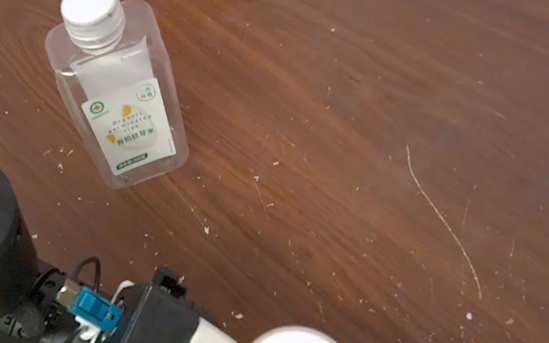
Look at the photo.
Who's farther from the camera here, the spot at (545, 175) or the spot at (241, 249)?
spot at (545, 175)

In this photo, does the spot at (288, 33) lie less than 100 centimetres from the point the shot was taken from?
Yes

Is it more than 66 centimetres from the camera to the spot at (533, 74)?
No

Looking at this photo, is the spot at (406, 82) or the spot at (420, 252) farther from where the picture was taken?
spot at (406, 82)

